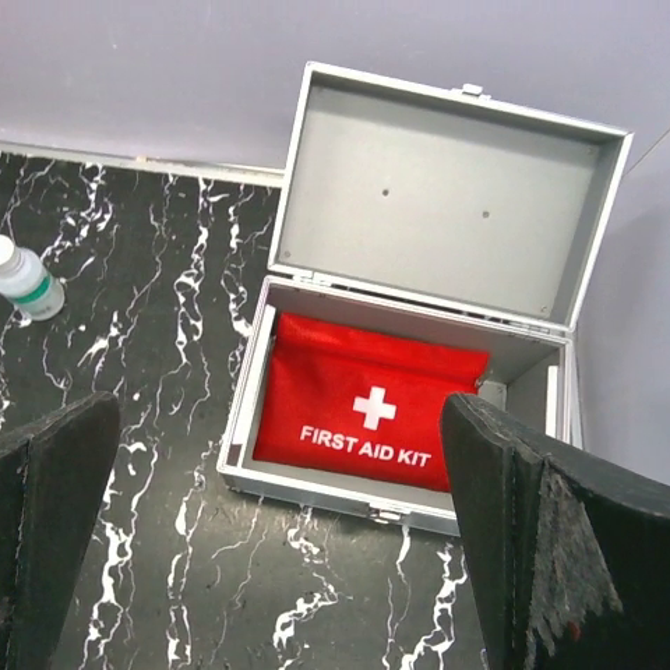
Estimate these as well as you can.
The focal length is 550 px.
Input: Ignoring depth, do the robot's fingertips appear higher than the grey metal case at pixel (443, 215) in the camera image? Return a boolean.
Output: False.
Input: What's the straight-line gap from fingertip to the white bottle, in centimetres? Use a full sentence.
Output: The white bottle sits 41 cm from the gripper's fingertips.
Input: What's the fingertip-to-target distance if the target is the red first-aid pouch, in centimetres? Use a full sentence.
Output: The red first-aid pouch lies roughly 34 cm from the fingertips.
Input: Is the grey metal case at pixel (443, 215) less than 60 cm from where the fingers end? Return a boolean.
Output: True
